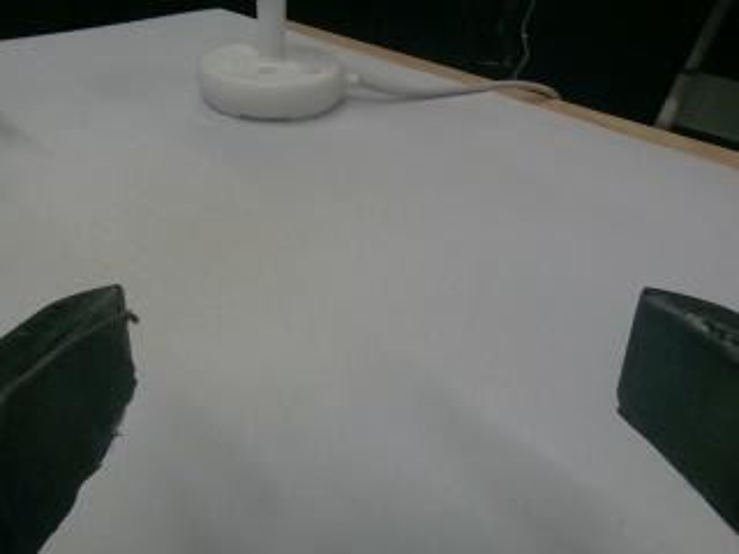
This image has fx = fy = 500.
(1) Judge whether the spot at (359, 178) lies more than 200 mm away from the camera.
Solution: yes
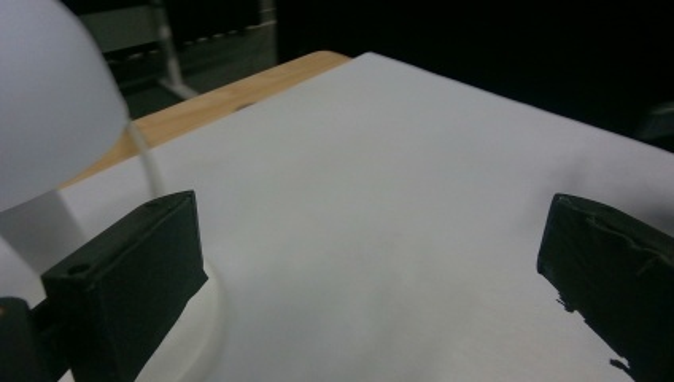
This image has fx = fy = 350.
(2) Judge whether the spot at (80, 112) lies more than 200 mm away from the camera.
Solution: no
